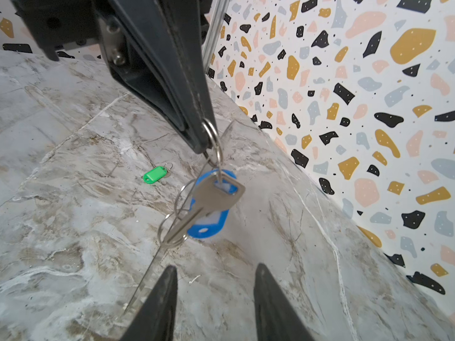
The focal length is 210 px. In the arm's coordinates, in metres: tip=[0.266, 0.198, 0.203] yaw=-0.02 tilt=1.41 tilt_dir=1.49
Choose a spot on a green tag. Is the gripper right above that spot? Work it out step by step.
Green tag: pixel (155, 174)
Spot straight below the gripper: below the picture
Error right in the picture ≈ -0.043 m
Error up in the picture ≈ 0.241 m
Picture right, in the arm's axes = (cos(yaw), sin(yaw)) = (cos(-0.02), sin(-0.02)) = (1.000, -0.020)
Picture up, in the arm's axes = (-sin(yaw), cos(yaw)) = (0.020, 1.000)
Move = error right · picture right + error up · picture up = -0.043 · (1.000, -0.020) + 0.241 · (0.020, 1.000) = (-0.038, 0.242) m
Target = tip + move = (0.266, 0.198) + (-0.038, 0.242) = (0.228, 0.440) m
Length of the move = √((-0.038)² + 0.242²) = 0.245 m
Lined up (within 0.02 m)? 0.245 ≥ 0.02, so no
